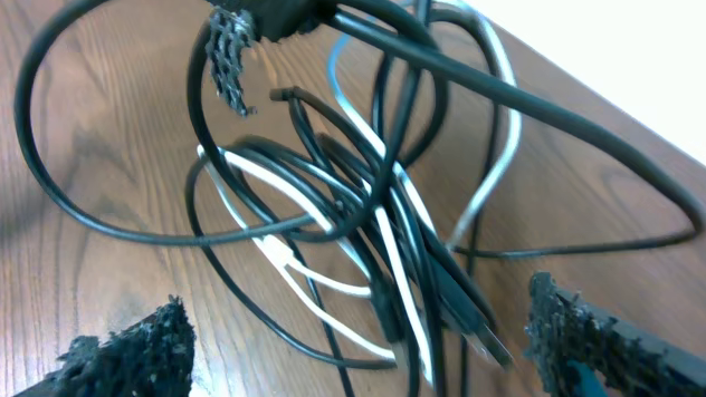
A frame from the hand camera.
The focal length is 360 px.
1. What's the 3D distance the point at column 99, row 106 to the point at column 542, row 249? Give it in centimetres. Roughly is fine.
50 cm
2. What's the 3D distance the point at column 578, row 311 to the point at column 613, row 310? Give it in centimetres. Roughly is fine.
29 cm
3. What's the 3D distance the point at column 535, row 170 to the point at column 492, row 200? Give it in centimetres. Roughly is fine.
7 cm
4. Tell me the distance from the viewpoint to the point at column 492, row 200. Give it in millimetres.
360 mm
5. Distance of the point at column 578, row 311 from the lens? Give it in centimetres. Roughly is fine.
8 cm
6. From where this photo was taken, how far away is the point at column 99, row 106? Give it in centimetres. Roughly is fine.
42 cm
